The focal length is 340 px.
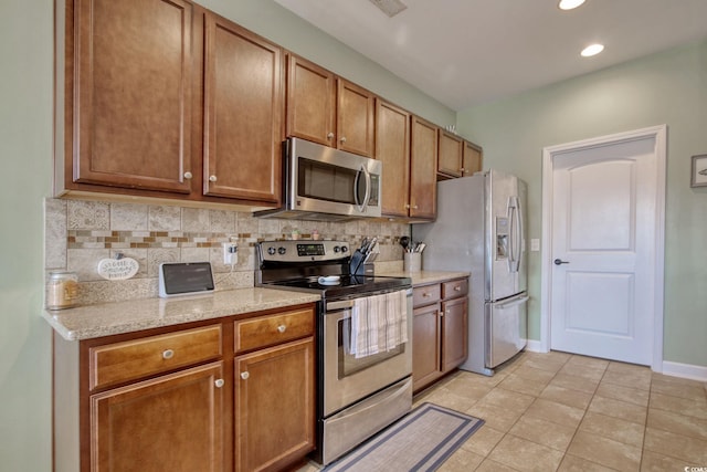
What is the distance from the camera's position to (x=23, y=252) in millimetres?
1428

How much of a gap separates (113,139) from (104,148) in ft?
0.16

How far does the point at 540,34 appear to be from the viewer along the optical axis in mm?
2684

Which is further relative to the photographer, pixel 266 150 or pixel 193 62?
pixel 266 150

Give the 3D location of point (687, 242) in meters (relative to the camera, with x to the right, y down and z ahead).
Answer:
(2.80, 0.06, 2.85)

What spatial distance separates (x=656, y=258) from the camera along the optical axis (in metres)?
2.98

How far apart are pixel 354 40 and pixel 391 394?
266 cm

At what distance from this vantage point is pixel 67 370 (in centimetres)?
121

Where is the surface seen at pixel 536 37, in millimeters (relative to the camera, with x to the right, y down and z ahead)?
(1457, -1585, 2717)

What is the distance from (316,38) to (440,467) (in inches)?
115

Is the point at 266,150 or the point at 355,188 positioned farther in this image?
the point at 355,188

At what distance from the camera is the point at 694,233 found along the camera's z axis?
2826 millimetres

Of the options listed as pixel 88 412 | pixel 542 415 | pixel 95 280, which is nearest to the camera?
pixel 88 412

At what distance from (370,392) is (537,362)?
2141 millimetres

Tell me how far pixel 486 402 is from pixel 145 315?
7.52 ft

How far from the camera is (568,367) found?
10.3 feet

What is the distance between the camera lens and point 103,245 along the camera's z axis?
1606 millimetres

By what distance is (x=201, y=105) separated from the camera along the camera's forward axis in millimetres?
1644

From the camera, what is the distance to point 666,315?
116 inches

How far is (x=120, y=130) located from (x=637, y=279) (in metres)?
4.07

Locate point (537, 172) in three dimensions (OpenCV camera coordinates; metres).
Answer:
(1.97, -0.68, 3.66)

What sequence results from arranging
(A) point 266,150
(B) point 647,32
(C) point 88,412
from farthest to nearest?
1. (B) point 647,32
2. (A) point 266,150
3. (C) point 88,412

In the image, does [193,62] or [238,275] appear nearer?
[193,62]
